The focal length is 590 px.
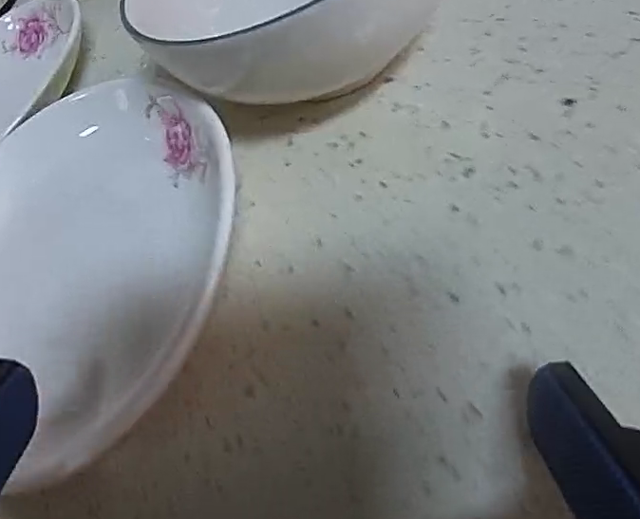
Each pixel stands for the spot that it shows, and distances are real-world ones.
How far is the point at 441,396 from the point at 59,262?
5.37 inches

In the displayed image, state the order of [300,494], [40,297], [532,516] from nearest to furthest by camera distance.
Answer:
[532,516]
[300,494]
[40,297]

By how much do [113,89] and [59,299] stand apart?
0.08 m

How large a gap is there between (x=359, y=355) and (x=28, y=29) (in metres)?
0.28

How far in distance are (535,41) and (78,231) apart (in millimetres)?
167

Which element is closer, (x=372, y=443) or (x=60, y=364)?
(x=372, y=443)

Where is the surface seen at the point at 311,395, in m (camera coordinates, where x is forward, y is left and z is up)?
(0.141, 0.002, -0.033)

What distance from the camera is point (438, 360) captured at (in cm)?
13.3

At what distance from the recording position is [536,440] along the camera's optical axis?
110mm

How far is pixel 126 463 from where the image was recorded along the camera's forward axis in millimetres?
149

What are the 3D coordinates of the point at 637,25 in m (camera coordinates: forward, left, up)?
(0.155, -0.103, 0.071)

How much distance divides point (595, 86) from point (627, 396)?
0.09 metres

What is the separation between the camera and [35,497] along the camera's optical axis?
0.15 meters

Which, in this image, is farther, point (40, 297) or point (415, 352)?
point (40, 297)

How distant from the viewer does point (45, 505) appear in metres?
0.15

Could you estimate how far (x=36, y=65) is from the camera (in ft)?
0.93

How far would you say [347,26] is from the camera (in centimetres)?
13.5

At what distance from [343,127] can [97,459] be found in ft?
0.41

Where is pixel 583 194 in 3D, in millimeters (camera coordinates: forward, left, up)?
(138, -68, 15)

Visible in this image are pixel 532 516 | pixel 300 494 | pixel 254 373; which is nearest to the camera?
pixel 532 516

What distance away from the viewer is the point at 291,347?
0.15 m

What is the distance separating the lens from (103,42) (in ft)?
0.90
